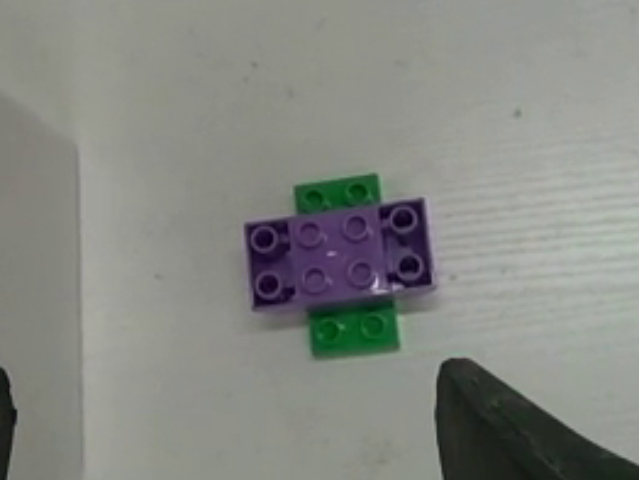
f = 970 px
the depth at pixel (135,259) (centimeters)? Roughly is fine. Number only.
37

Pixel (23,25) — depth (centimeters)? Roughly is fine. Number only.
40

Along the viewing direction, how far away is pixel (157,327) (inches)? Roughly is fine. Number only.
14

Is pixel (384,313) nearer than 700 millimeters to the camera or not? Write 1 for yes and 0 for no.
1

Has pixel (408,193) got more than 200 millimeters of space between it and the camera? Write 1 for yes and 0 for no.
1

